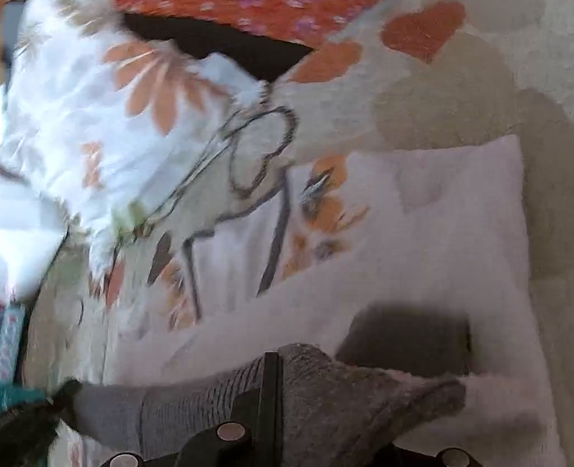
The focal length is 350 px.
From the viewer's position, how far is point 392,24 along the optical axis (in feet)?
0.947

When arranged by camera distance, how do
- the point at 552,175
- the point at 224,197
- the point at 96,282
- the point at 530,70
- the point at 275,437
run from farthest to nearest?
the point at 96,282 > the point at 224,197 > the point at 530,70 > the point at 552,175 > the point at 275,437

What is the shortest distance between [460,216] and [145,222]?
1.446 feet

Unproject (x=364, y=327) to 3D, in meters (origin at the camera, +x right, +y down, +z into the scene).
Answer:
(0.041, 0.049, 0.174)

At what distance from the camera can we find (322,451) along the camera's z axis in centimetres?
6.7

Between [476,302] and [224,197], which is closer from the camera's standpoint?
[476,302]

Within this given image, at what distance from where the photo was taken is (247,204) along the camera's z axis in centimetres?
32.4

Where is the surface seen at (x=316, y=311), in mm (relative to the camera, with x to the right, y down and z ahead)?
(18, 46, 199)

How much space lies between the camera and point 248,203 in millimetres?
324

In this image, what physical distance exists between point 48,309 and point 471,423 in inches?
34.71

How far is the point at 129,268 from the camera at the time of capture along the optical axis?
1.619 ft

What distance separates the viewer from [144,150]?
41.4 centimetres

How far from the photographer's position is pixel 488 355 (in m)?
0.128

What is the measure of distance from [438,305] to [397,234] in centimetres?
5.1

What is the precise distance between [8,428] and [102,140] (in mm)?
371

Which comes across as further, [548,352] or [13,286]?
[13,286]

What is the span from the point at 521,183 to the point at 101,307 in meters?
0.602

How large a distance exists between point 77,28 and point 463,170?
45.1 cm

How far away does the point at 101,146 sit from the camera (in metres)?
0.420

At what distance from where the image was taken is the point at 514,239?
0.143 metres

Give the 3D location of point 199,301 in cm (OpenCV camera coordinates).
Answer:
(-8.5, 6.5, 32.5)

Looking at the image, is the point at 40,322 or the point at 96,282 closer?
the point at 96,282

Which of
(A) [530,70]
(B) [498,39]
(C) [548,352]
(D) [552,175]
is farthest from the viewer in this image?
(B) [498,39]
